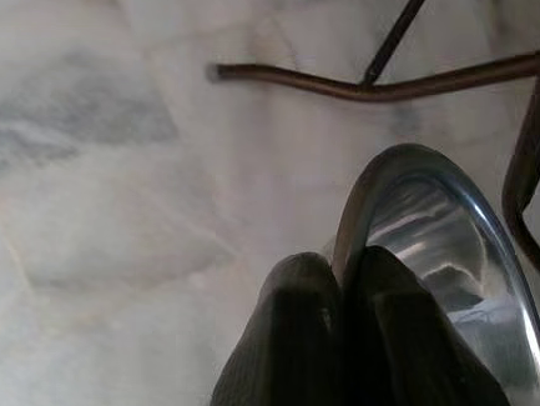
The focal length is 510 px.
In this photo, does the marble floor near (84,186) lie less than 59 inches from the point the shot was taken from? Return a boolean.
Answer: True
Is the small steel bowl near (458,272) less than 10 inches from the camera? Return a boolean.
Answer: True
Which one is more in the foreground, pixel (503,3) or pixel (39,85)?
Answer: Pixel (39,85)
